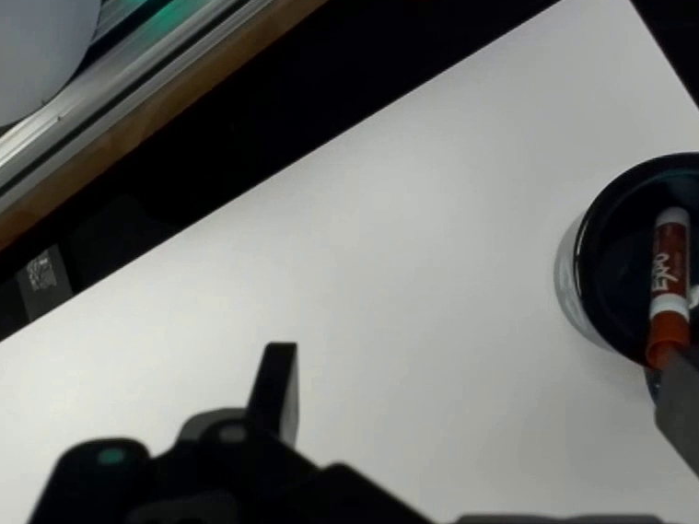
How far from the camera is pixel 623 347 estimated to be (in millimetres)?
310

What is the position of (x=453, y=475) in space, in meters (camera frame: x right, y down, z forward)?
(0.064, 0.131, 0.408)

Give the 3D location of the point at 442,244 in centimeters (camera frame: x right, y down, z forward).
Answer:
(5.7, -1.1, 41.6)

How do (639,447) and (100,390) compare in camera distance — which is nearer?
(639,447)

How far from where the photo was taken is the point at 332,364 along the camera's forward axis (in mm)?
421

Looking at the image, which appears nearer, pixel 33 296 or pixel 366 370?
pixel 366 370

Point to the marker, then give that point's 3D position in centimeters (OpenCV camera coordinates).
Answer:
(669, 274), at (15.6, 0.6, 33.0)

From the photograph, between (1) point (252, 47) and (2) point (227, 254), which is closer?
(1) point (252, 47)

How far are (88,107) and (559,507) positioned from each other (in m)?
0.359

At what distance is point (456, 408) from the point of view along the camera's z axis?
410 millimetres

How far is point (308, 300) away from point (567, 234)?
161 millimetres

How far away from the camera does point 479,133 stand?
41.7 cm

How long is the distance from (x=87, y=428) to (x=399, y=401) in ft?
0.675

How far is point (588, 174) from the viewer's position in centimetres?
40.7

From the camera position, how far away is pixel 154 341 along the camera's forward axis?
438mm

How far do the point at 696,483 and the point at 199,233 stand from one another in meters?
0.338

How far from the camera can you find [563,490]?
0.399 metres

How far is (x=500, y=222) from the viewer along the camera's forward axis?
0.412 meters
